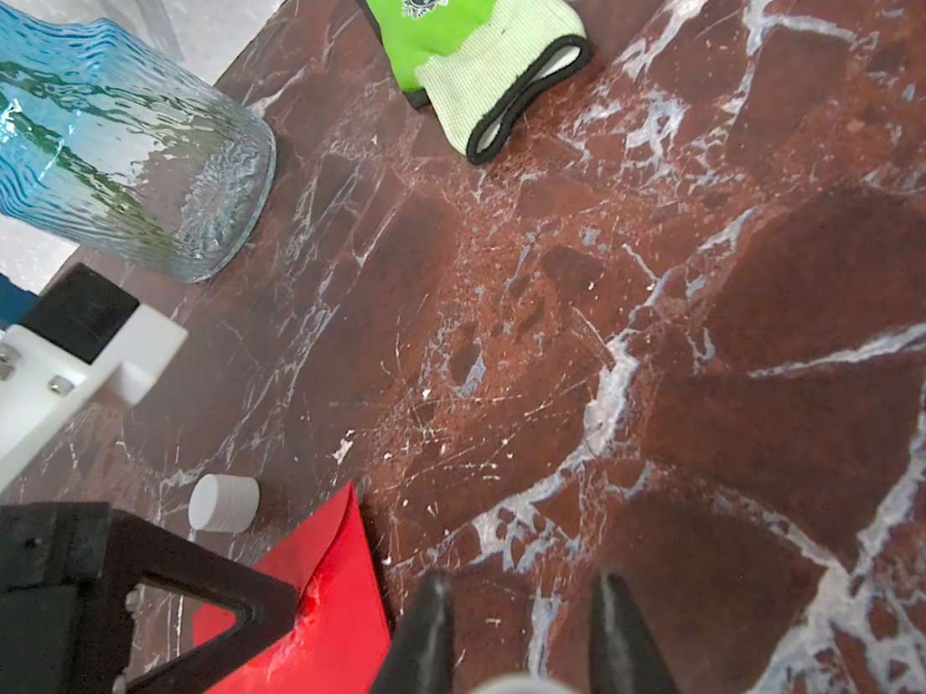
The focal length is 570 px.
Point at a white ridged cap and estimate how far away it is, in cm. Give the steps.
Pixel: (224, 502)
Endpoints: (190, 501), (258, 507)
Size in pixels = √((258 − 190)² + (507 − 501)²) = 68 px
Real size ≈ 3.1 cm
Distance = focal length × real size / size in pixels = 570 × 3.1 / 68 = 26.0 cm
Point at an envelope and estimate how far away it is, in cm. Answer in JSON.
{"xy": [297, 655], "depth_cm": 22.8}
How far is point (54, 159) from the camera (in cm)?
30.6
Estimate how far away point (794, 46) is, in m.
0.200
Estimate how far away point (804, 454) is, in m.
0.156
